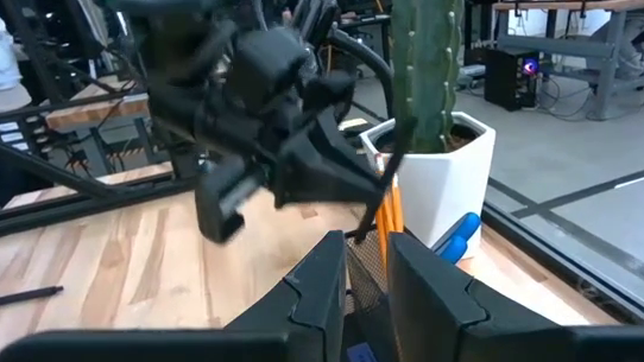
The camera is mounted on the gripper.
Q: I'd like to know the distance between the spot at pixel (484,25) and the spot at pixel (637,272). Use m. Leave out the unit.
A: 3.03
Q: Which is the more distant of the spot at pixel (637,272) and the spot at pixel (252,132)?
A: spot at pixel (637,272)
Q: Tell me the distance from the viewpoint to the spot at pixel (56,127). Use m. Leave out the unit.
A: 1.55
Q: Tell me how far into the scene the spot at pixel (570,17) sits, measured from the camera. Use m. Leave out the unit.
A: 3.13
